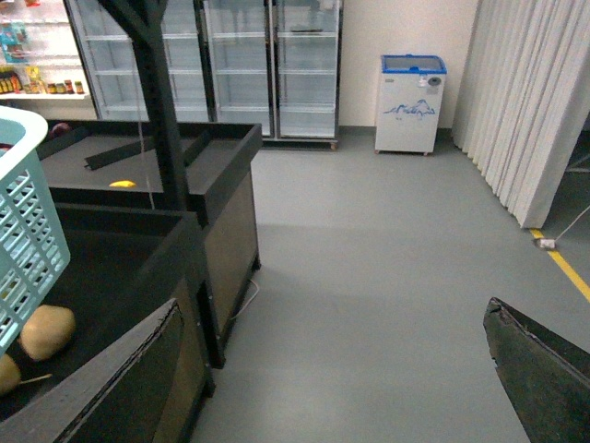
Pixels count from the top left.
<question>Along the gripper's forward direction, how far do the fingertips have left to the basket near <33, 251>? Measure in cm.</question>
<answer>Something like 22 cm.</answer>
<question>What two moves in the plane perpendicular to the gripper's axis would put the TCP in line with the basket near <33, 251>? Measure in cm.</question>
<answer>It's 27 cm to the left and 13 cm down in the gripper's frame.</answer>
